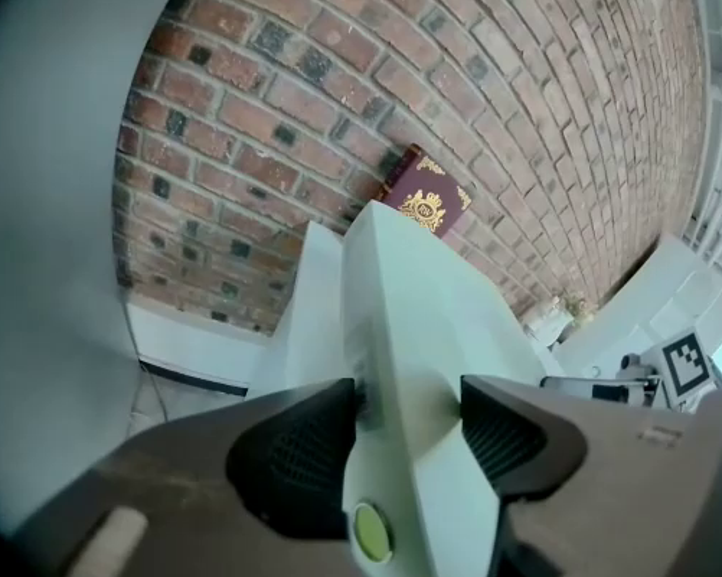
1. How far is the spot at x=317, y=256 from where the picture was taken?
34.1 cm
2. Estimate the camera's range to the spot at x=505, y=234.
47.7 cm
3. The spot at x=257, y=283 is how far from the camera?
48.5 cm
